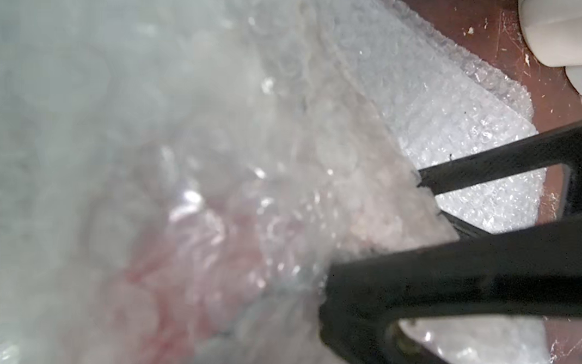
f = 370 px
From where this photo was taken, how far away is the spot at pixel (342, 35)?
Around 167 mm.
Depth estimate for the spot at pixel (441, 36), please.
Around 196 mm.
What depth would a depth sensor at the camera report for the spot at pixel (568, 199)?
Around 107 mm.
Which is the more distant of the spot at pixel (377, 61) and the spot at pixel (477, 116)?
The spot at pixel (477, 116).
